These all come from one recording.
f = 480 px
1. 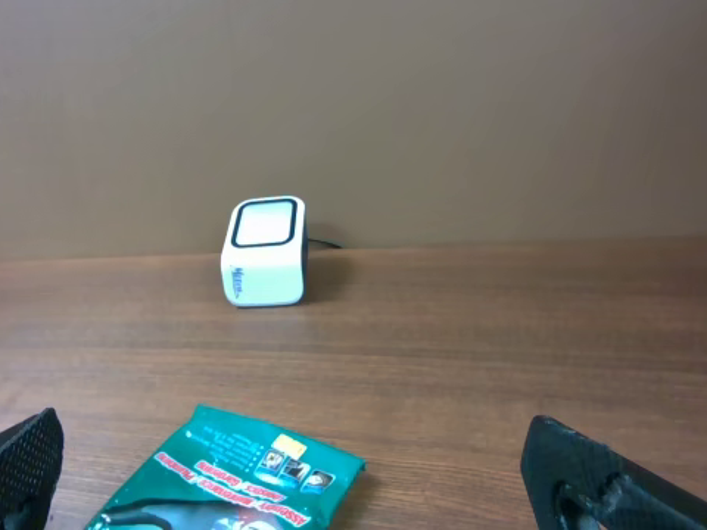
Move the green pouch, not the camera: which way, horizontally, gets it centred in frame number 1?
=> Right
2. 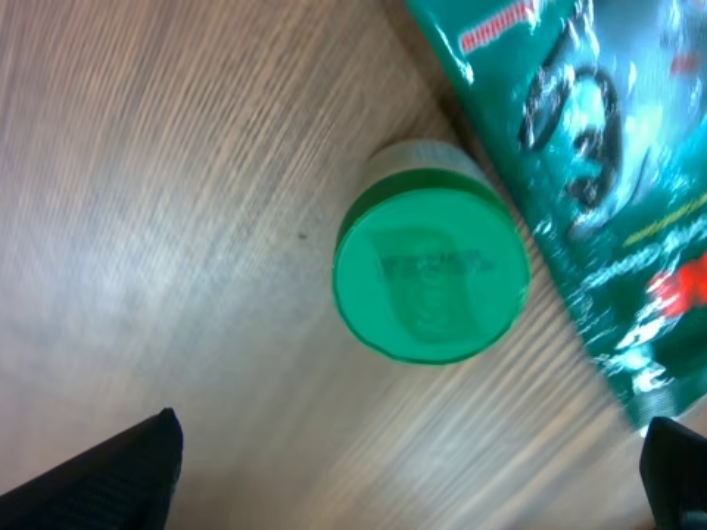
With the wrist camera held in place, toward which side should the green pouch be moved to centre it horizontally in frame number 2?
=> Left
